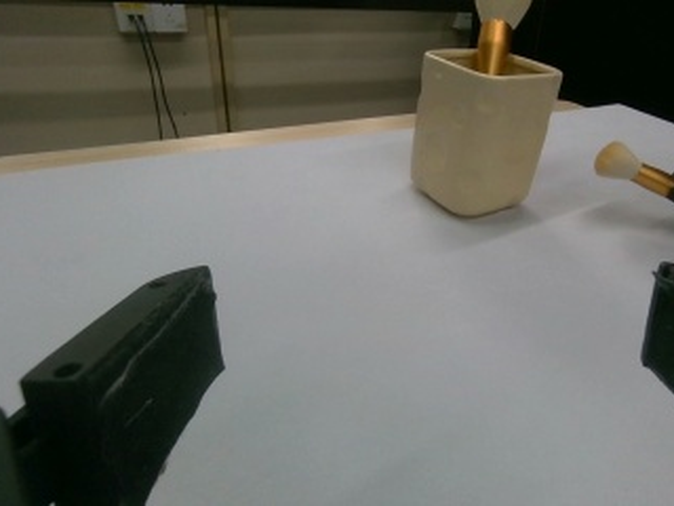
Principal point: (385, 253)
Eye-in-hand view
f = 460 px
[request] position of the cream square ceramic cup wrt camera, x right, y up, z forward, units centimeters?
[reply] [6.5, 9.4, 30.4]
[request] Where is the gold ferrule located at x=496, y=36 located with respect to the camera? Answer as x, y, z in centimeters, with axes x right, y up, z forward.
[reply] [8.2, 16.2, 34.1]
